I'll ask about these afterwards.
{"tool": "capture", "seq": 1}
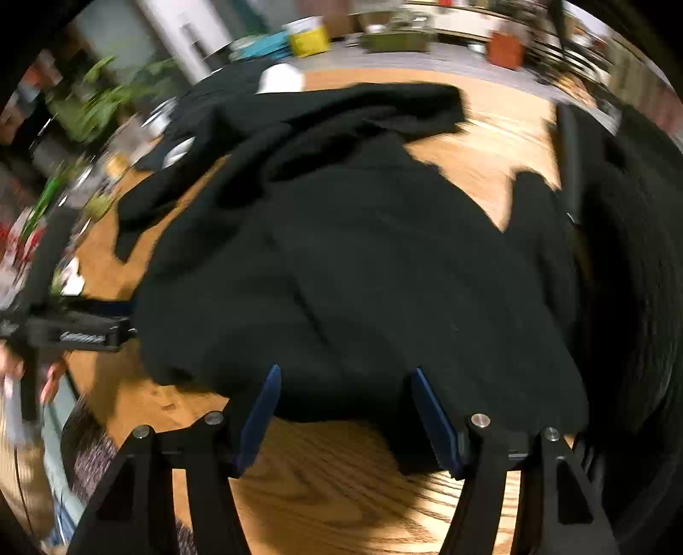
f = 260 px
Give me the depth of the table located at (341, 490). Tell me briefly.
Roughly 13.6 centimetres from the viewpoint.
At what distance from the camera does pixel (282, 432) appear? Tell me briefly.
Roughly 15.9 centimetres from the viewpoint.
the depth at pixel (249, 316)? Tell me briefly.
Around 15.9 centimetres.
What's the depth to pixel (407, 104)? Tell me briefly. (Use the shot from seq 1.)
Maybe 23.5 centimetres.
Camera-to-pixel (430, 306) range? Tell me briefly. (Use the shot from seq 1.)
Somewhere near 14.7 centimetres.
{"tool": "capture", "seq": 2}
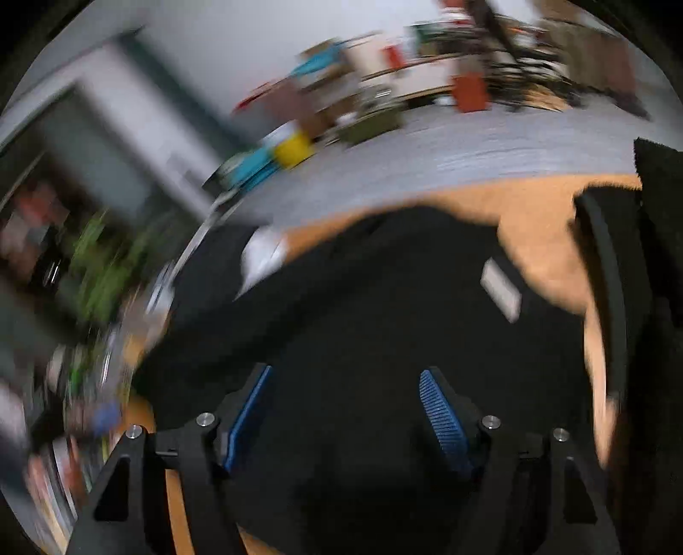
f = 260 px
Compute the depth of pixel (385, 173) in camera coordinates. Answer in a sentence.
It's about 124.9 centimetres away.
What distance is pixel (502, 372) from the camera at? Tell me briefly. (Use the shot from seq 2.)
Estimated at 17.3 centimetres.
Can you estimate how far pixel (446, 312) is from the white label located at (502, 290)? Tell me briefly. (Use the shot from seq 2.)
Best guess: 6.1 centimetres.
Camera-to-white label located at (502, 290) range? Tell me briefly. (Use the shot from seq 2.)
21.7 centimetres or so.
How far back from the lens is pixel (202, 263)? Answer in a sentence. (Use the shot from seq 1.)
I'd say 19.4 centimetres.
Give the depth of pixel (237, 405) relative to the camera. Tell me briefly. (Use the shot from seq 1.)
Approximately 8.0 centimetres.
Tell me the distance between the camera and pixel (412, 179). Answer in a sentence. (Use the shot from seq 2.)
That's 111.8 centimetres.
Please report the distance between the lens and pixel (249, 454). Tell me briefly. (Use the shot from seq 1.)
Estimated at 6.7 centimetres.
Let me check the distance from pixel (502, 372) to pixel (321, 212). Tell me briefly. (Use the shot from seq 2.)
Just about 127.7 centimetres.
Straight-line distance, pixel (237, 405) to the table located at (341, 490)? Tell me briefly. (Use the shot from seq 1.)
roughly 11.0 centimetres
